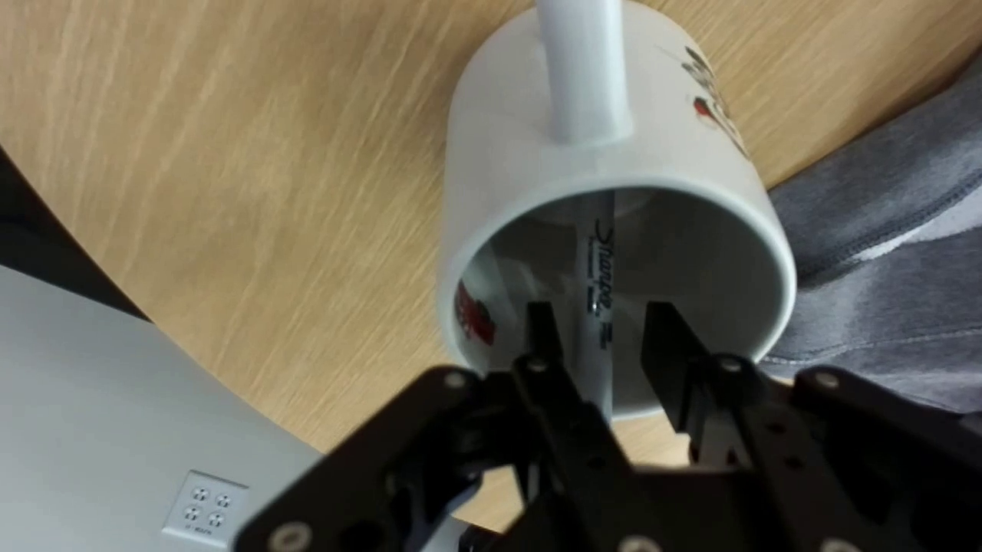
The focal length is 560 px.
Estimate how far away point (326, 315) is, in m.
0.298
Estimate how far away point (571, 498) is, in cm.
7.9
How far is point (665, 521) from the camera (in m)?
0.084
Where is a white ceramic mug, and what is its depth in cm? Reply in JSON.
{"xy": [588, 110], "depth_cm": 11.6}
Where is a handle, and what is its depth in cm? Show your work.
Position in the image: (581, 24)
Edge pixels: (548, 73), (624, 67)
Size in pixels = sqrt((624 - 548)^2 + (73 - 67)^2) = 76 px
Physical size: about 1.5 cm
Distance = focal length * physical size / size in pixels = 560 * 1.5 / 76 = 11.1 cm
